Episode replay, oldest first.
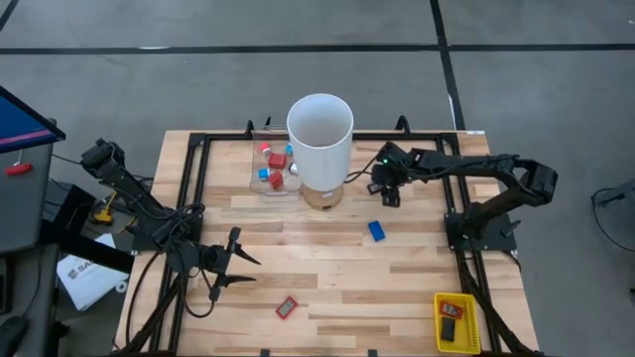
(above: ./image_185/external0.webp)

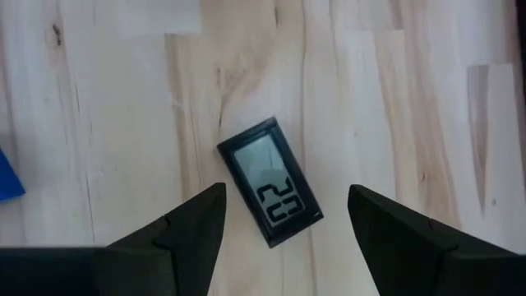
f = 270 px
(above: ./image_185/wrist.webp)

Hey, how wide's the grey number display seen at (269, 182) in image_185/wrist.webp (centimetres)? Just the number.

3.5

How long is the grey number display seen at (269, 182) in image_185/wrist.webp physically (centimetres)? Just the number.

6.3

